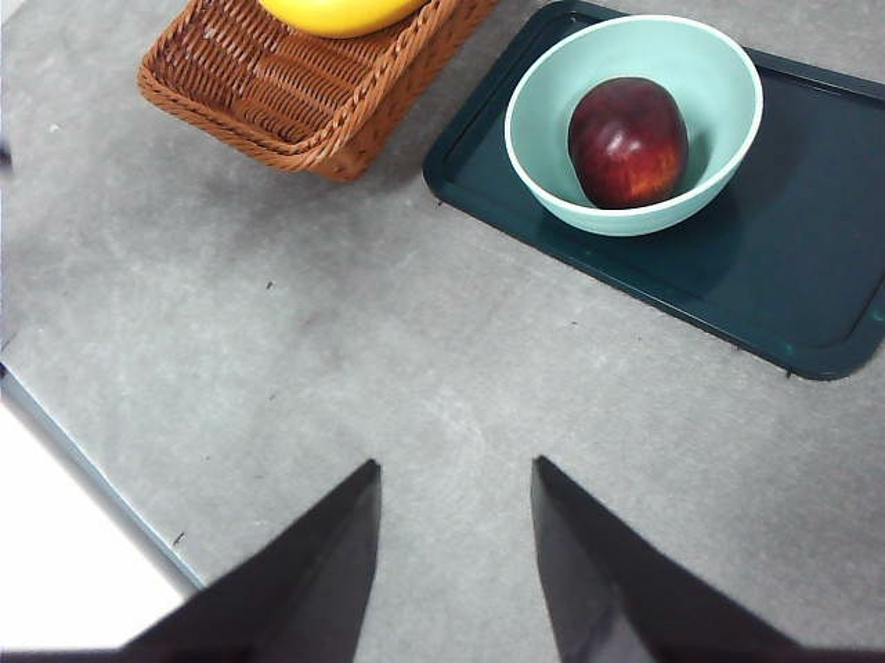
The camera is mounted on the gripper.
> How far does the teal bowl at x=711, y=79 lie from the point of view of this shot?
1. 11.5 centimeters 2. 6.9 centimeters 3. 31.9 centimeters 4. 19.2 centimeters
3. 31.9 centimeters
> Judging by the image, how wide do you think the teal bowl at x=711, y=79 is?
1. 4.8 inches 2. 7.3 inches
1. 4.8 inches
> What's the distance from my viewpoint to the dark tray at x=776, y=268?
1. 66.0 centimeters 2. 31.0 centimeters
2. 31.0 centimeters
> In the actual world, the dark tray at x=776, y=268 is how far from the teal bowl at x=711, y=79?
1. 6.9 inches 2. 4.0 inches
2. 4.0 inches
